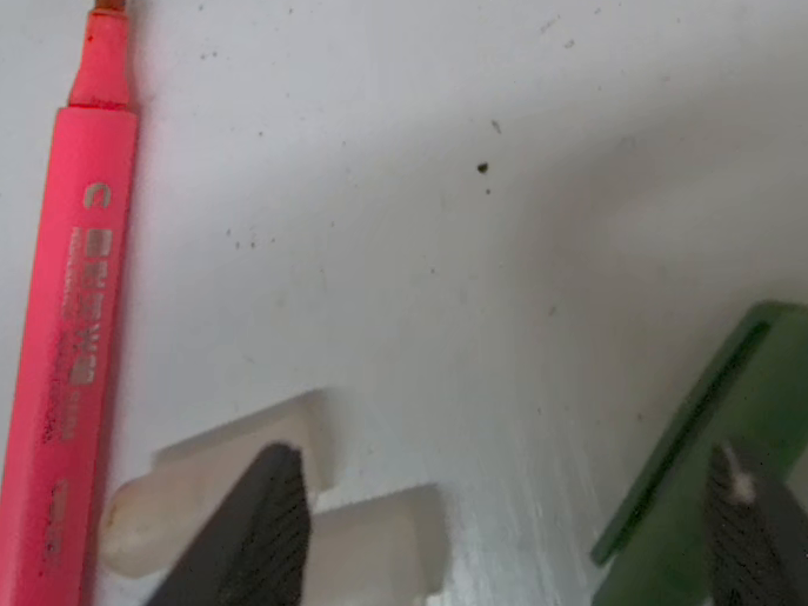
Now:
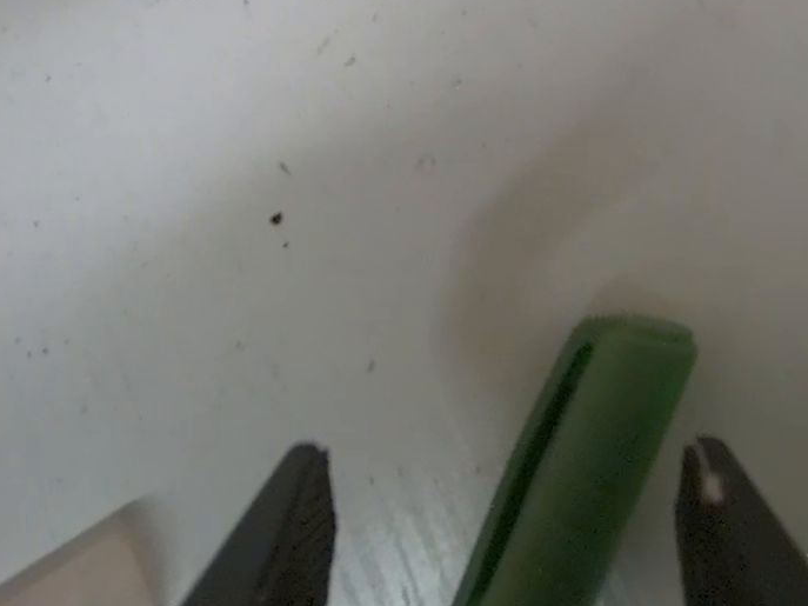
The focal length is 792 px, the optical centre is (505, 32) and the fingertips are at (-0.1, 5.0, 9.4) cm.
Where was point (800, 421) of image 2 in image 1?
out of view
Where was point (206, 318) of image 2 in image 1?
[405, 243]
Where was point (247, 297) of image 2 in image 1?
[446, 230]
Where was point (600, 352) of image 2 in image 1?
[776, 330]
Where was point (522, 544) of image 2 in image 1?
[678, 485]
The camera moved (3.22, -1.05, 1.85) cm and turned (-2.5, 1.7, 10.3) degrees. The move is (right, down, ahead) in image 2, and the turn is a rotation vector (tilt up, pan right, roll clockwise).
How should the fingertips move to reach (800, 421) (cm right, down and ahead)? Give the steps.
Match in image 1: out of view, so can't triangulate
Estimated depth ~ 10.8 cm
Right of the camera ~ 4.0 cm
Down from the camera ~ 5.0 cm
Offset = (right, down, depth) - fingertips = (4.0, 5.0, 10.8) - (-0.1, 5.0, 9.4) = (4.1, 0.0, 1.4) cm
Would closing now pinch that exact spot? maybe
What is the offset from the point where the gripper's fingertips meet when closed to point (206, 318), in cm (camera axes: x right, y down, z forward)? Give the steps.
Match in image 1: (405, 243)
Lens distortion: small
Corrected for the turn = (405, 243) rotated by (2.5, -1.7, -10.3) degrees = (418, 224)
Shift in x = 418 - 206 = 212 px
Pixels from centre = 418 - 505 = -87 px
Depth = (focal length * move right - pixels from centre * move ahead) / shift = (792 * 3.22 - (-87) * 1.85) / 212 = (2550.24 - (-160.95)) / 212 = 2711.19 / 212 = 12.8 cm
Right of the camera ~ -4.9 cm
Down from the camera ~ 4.3 cm
Offset = (right, down, depth) - fingertips = (-4.9, 4.3, 12.8) - (-0.1, 5.0, 9.4) = (-4.8, -0.7, 3.4) cm
Would closing now pinch that exact spot? no
